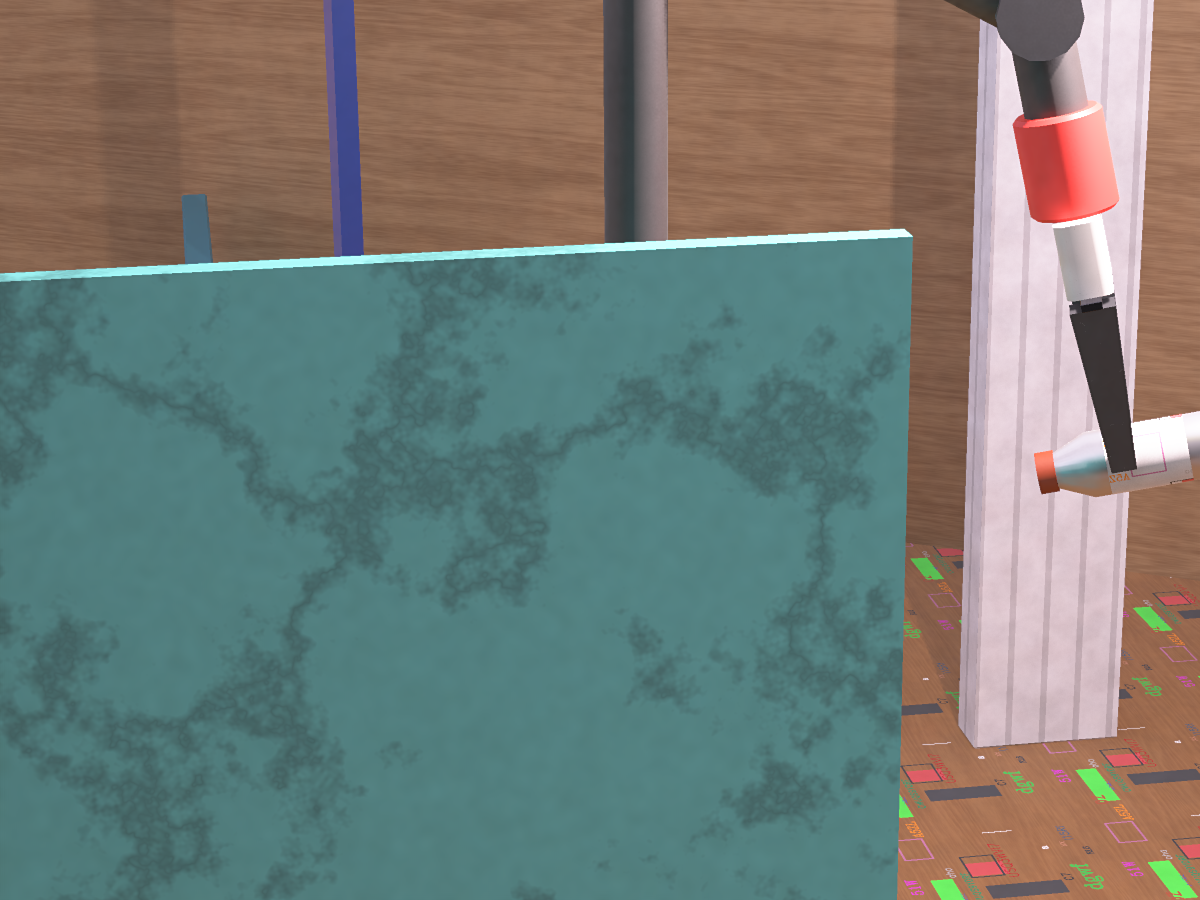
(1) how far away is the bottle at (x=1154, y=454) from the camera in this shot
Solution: The z-distance from the camera to the bottle at (x=1154, y=454) is 1.90 metres.
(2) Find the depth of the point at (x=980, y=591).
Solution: The range from the camera to the point at (x=980, y=591) is 4.05 metres.
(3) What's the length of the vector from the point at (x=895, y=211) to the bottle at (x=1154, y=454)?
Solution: distance from the point at (x=895, y=211) to the bottle at (x=1154, y=454) is roughly 2.97 metres
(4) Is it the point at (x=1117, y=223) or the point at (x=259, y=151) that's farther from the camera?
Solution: Between the point at (x=1117, y=223) and the point at (x=259, y=151), the greater distance from the camera belongs to the point at (x=259, y=151).
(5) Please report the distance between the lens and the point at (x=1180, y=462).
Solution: In this image, the depth of the point at (x=1180, y=462) is roughly 1.89 metres.
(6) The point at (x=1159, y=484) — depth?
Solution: Measured from the camera, the point at (x=1159, y=484) is 1.91 metres away.
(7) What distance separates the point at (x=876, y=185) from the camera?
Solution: The point at (x=876, y=185) has a depth from the camera of 4.83 metres.
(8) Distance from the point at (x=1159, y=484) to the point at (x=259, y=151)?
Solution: A straight line from the point at (x=259, y=151) to the point at (x=1159, y=484) would be 3.63 metres long.
